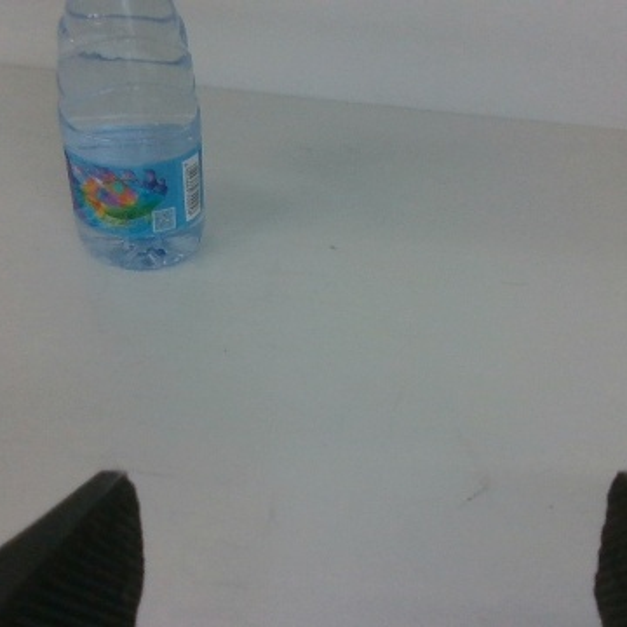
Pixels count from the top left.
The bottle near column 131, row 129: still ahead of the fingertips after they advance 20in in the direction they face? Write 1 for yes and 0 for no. 0
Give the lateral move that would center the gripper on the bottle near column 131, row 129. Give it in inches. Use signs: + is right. -4.0
